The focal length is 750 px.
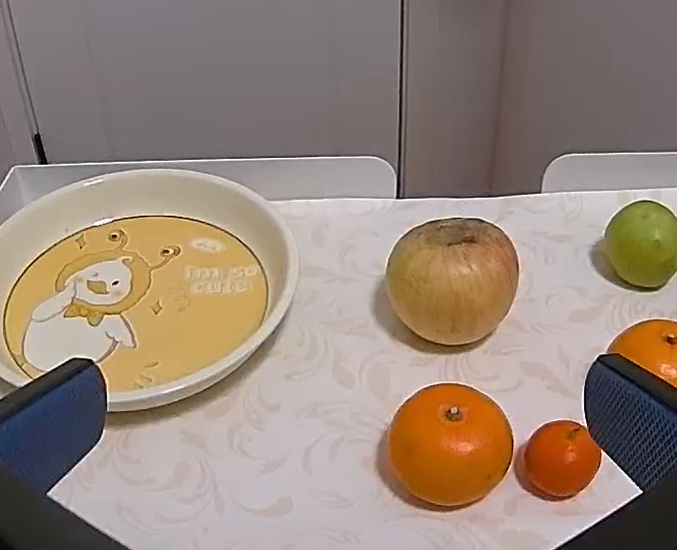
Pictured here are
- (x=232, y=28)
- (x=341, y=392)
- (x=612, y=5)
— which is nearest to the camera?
(x=341, y=392)

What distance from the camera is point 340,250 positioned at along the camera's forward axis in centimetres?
48.6

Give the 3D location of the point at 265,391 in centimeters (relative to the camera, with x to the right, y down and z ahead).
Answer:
(-4.0, 6.4, 40.1)

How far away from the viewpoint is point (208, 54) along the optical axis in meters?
1.370

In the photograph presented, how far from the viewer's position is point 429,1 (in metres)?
1.305

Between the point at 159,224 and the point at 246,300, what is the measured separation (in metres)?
0.099

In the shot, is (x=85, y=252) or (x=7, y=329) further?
(x=85, y=252)

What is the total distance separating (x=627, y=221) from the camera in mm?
438

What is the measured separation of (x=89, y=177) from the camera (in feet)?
1.641

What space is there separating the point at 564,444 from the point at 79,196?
13.65 inches

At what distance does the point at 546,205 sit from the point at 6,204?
379mm

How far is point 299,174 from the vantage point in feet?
1.666

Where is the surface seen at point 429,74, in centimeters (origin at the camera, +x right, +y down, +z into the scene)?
(17.8, -38.8, 140.8)

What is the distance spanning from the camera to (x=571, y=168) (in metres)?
0.508

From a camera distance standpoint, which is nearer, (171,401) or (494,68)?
(171,401)

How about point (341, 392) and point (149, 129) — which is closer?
point (341, 392)

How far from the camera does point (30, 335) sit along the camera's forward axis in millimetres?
419

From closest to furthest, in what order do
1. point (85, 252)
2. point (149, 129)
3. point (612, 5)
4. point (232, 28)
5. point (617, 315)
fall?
1. point (617, 315)
2. point (85, 252)
3. point (612, 5)
4. point (232, 28)
5. point (149, 129)

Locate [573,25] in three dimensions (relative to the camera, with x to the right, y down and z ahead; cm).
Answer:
(32.1, -33.4, 93.7)

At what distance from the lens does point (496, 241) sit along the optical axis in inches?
15.70

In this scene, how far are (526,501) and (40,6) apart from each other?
130.9 cm

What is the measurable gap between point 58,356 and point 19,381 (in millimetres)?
50

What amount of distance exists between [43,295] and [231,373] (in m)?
0.136
